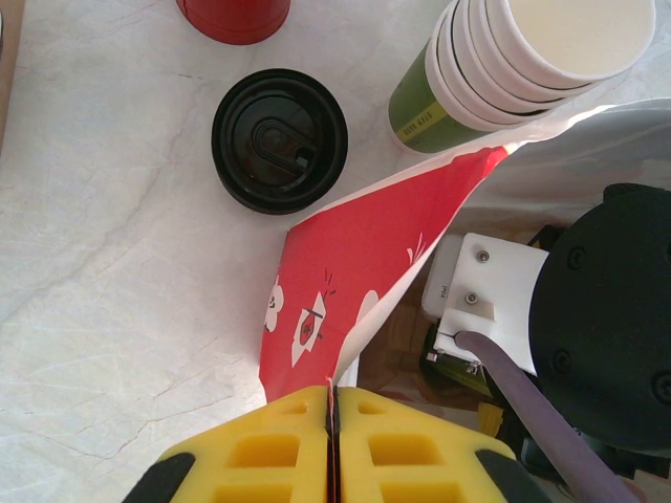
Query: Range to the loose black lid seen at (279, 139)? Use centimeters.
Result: 28.1
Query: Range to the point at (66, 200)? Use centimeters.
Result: 28.9
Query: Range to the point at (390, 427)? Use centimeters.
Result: 7.0
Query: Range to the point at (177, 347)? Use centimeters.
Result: 30.1
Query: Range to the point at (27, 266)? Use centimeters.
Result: 28.0
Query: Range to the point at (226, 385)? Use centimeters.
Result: 30.8
